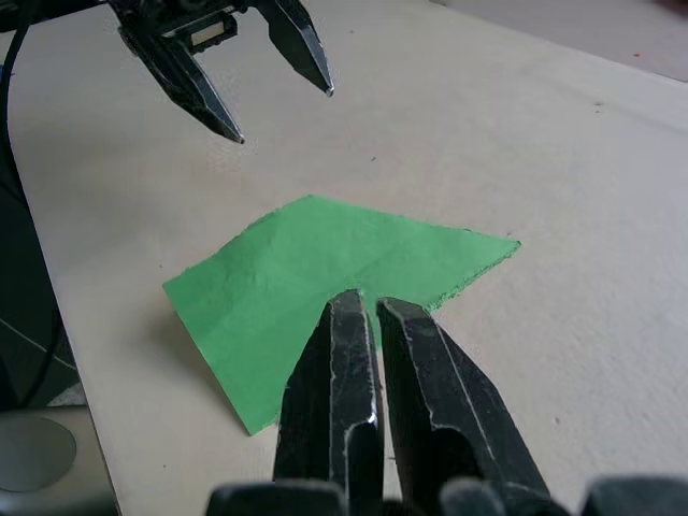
### Measure how far pixel (147, 385) and pixel (170, 366) are from each other. Measure in millimetres. Roughly is fine. Digits only.
11

### For my depth test, please say which of pixel (478, 327) and pixel (567, 461) is the farther object.
pixel (478, 327)

### Give me the direct distance from pixel (567, 461) to pixel (602, 96). Measure in millimetres. Roughly is fine. Digits only.
250

### What's the depth to pixel (242, 314)? Measure in millimetres. Roughly is fine. Digits only.
186

### quick q: pixel (346, 395) under 98 millimeters from the cam?
yep

### From this vantage point, how far off is pixel (602, 96)? Measure in millimetres. Roughly is fine. Digits only.
281

### Based on this photo, what's the distance between pixel (242, 314) and pixel (478, 327)? Measure in millimetres. Roughly is fine. Digits only.
102

### What's the depth of pixel (170, 366) in this frame? Measure in millimetres. Roughly is fine. Digits only.
178

